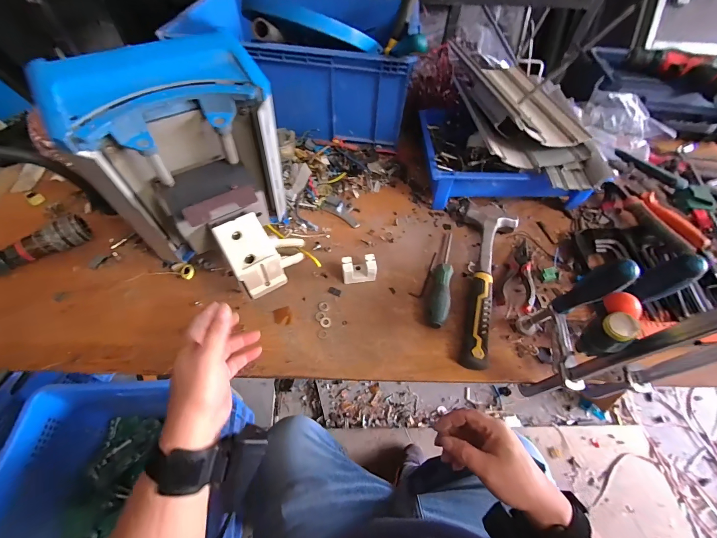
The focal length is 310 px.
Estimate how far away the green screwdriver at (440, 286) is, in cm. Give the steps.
Opposite edges: (446, 233), (438, 328)
Physical span parallel to the image plane ~ 15.7 cm
Span in pixels = sqrt((446 - 438)**2 + (328 - 233)**2) = 95 px
Distance from the camera = focal length * physical span / span in pixels = 310 * 15.7 / 95 = 51.2 cm
